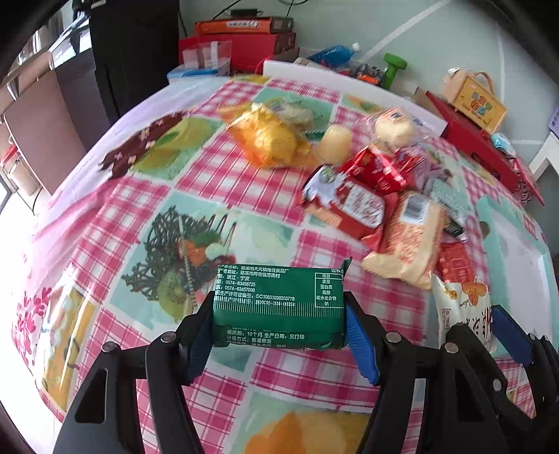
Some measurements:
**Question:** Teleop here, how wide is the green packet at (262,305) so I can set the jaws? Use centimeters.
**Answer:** Roughly 4.1 cm.

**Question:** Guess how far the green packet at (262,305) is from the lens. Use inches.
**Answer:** About 3.9 in from the camera.

